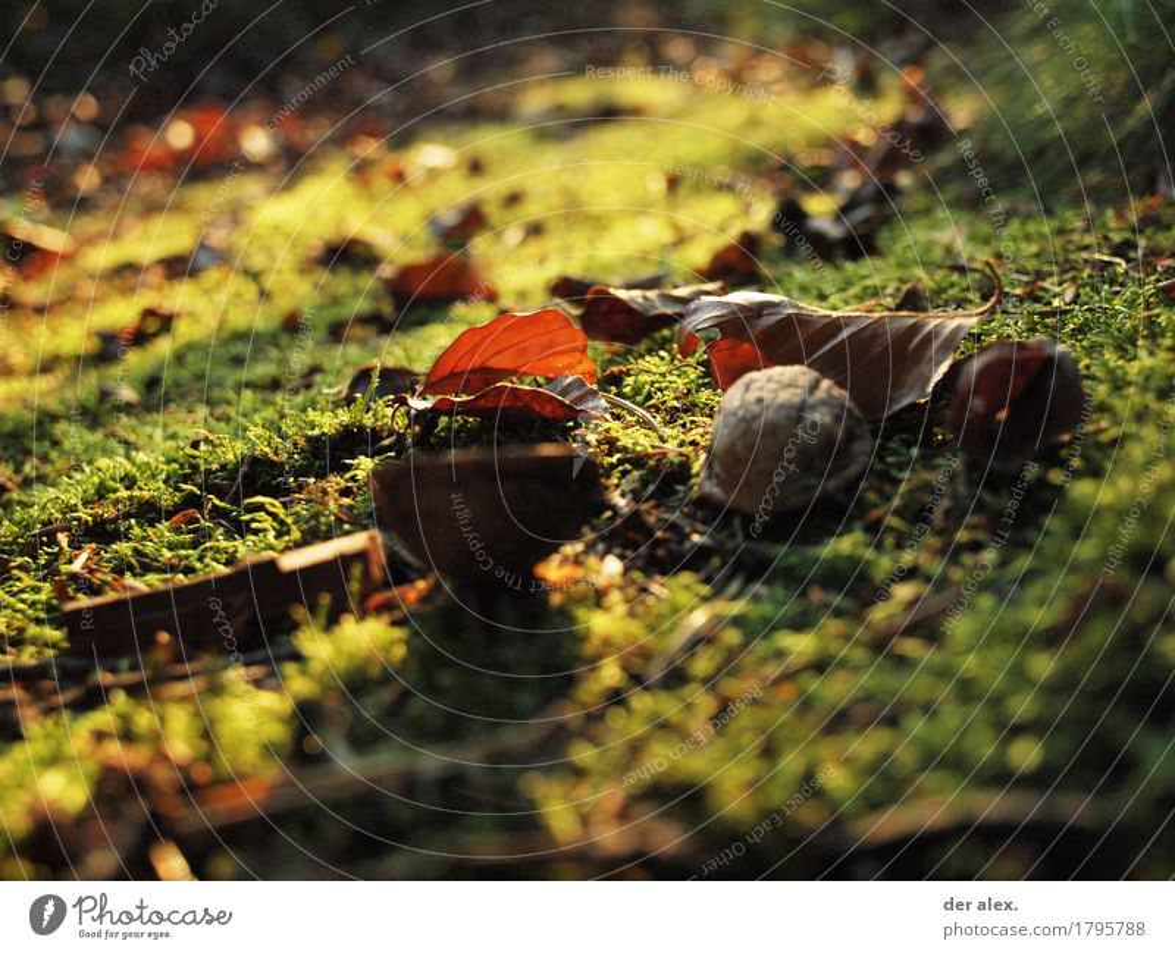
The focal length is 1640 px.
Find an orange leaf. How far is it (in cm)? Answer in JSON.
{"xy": [511, 353], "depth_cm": 29.8}
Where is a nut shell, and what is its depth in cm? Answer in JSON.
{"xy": [785, 442], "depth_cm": 25.7}
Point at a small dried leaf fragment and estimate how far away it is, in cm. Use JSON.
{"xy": [833, 344], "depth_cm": 28.7}
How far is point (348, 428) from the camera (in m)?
0.322
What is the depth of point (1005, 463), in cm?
26.2
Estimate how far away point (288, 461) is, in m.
0.318
